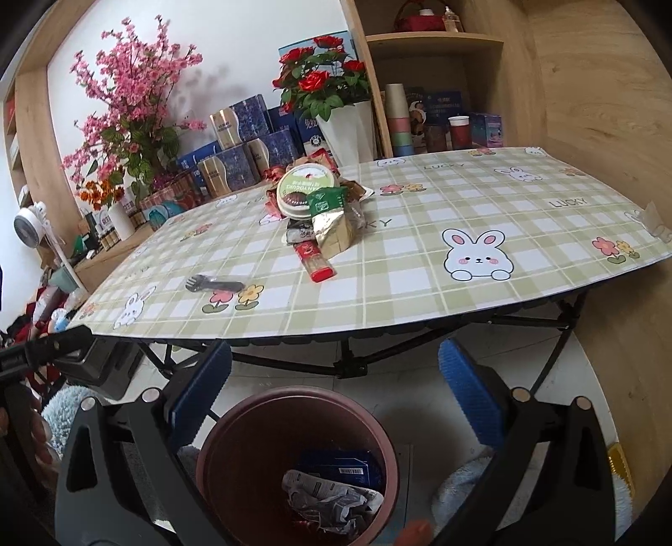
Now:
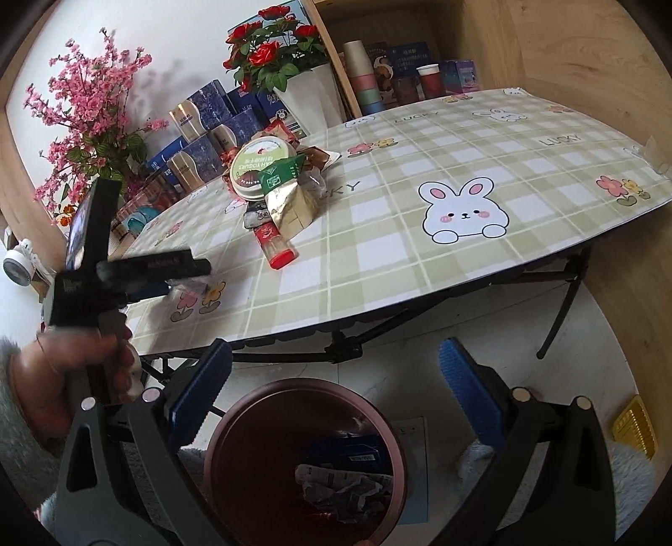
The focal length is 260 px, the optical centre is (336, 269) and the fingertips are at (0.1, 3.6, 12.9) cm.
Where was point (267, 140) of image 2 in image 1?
[314, 167]
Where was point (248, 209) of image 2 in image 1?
[289, 225]
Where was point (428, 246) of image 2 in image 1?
[447, 281]
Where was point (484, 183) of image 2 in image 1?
[497, 235]
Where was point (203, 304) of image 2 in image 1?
[239, 302]
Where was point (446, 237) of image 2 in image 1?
[462, 275]
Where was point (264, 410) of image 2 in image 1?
[263, 414]
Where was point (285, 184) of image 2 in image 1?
[332, 211]
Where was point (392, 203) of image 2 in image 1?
[419, 243]
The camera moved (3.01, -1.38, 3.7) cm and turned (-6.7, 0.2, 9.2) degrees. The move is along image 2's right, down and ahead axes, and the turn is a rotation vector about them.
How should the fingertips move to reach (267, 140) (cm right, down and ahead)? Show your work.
In image 1: (314, 167)
Lens distortion: too large to triangulate
Estimated depth ≈ 28.7 cm
Right of the camera ≈ -8.6 cm
Down from the camera ≈ -16.1 cm
Offset = (right, down, depth) − fingertips = (-8.6, -16.1, 28.7) − (0.1, 3.6, 12.9) = (-8.7, -19.7, 15.8) cm
Between the fingers? no
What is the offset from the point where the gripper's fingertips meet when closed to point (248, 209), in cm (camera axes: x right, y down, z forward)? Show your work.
In image 1: (289, 225)
Lens distortion: too large to triangulate
Estimated depth ≈ 28.3 cm
Right of the camera ≈ -10.3 cm
Down from the camera ≈ -7.0 cm
Offset = (right, down, depth) − fingertips = (-10.3, -7.0, 28.3) − (0.1, 3.6, 12.9) = (-10.4, -10.6, 15.4) cm
Between the fingers? no
